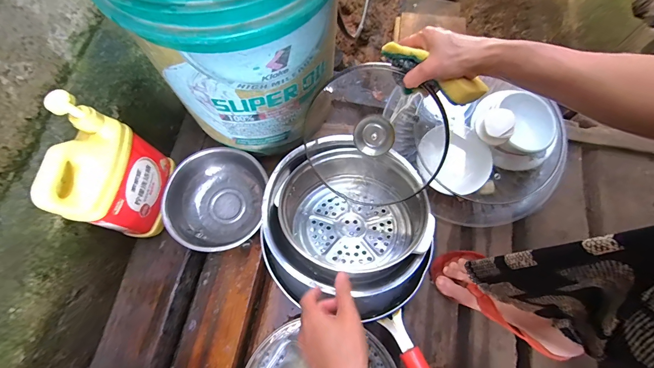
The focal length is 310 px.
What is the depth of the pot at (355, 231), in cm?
52.5
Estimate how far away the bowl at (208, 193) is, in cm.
56.9
